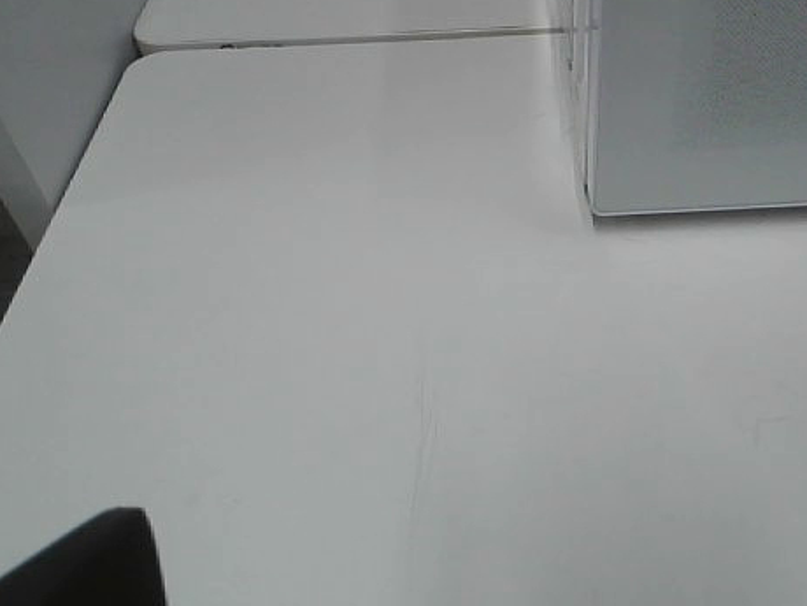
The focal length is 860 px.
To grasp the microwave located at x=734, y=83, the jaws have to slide right.
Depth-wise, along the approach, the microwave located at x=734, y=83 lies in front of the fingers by 0.382 m.
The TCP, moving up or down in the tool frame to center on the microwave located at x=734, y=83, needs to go 0.037 m up.
